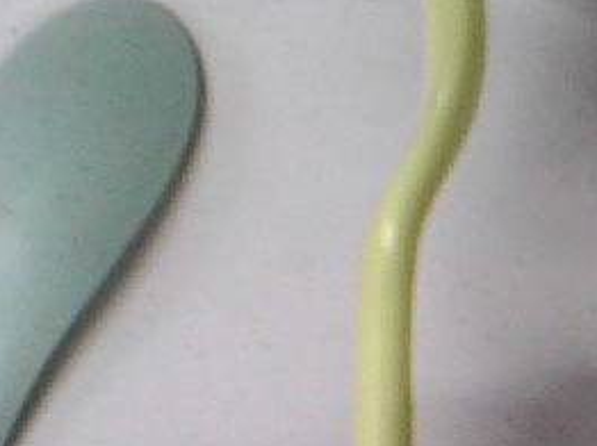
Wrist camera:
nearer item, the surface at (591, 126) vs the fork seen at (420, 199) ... The fork seen at (420, 199).
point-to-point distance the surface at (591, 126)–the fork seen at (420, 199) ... 4.5 cm.
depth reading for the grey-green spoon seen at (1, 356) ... 17.4 cm.
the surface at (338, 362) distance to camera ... 17.0 cm.
